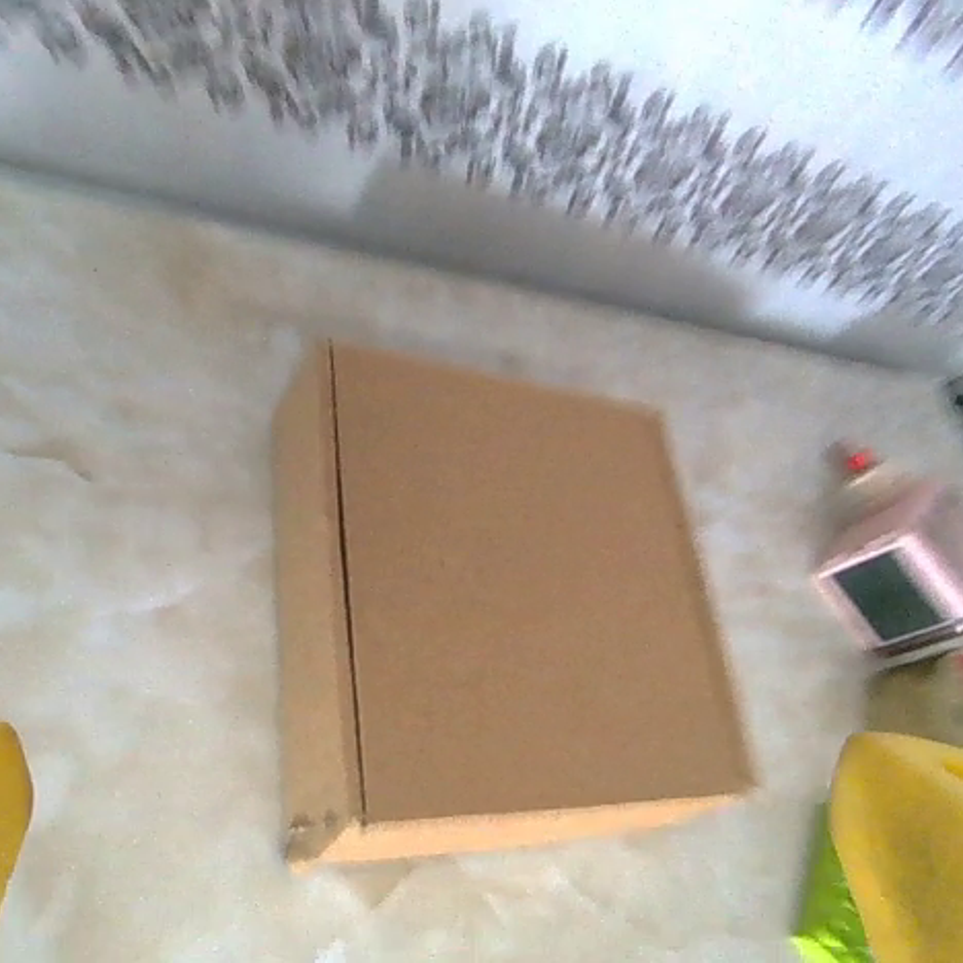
Relative to my fingertips, how far to the side is the paper box @ (519, 603)? Use a full sentence. Answer: Lining my fingers up with the paper box @ (519, 603) takes a sideways move of 29 mm to the right.
Measured only along the gripper's pointing direction, how far away from the fingertips is the paper box @ (519, 603)? Use a full sentence. Answer: The approach depth from the fingertips to the paper box @ (519, 603) is about 145 mm.
